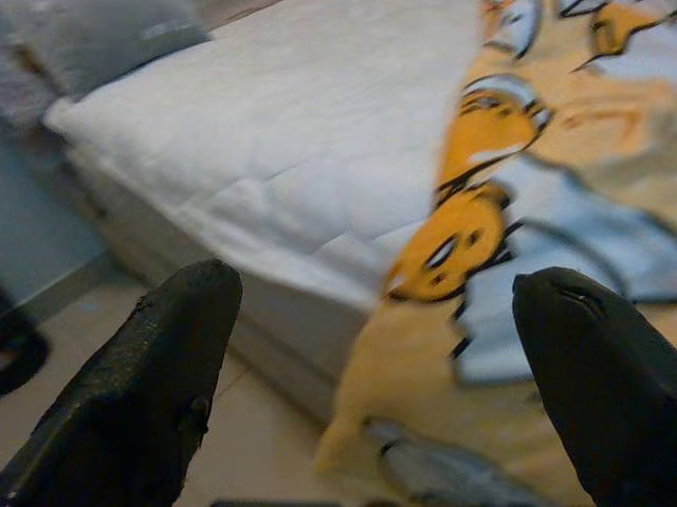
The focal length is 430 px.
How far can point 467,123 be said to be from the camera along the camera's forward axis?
389mm

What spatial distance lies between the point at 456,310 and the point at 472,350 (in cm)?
2.7

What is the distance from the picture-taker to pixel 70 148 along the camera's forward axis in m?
0.99

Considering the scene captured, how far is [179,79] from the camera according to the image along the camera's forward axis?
35.07 inches

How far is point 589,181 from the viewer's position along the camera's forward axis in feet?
0.90

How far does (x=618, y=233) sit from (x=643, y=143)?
7.5 cm

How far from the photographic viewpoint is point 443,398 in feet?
0.95

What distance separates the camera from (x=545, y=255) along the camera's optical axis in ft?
0.87

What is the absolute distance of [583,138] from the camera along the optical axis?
0.988 ft

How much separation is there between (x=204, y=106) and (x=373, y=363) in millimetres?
592

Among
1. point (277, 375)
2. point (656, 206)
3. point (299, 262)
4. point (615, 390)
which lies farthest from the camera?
point (277, 375)

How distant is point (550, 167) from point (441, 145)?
0.521 ft

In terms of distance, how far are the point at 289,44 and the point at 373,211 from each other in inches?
26.39

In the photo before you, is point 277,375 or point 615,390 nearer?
point 615,390

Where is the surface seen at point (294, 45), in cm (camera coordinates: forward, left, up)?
(90.2, 10.0, 43.8)

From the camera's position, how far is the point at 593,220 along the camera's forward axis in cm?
26.1

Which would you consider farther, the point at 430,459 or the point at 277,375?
the point at 277,375

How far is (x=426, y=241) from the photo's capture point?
1.043 feet

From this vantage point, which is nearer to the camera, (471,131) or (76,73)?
(471,131)

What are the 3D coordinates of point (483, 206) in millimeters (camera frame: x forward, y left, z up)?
(301, -99, 34)

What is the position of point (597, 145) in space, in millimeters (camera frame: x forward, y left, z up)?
(291, -172, 74)

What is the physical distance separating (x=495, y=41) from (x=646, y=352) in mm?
501

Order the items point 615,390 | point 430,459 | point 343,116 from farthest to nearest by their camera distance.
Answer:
point 343,116, point 430,459, point 615,390
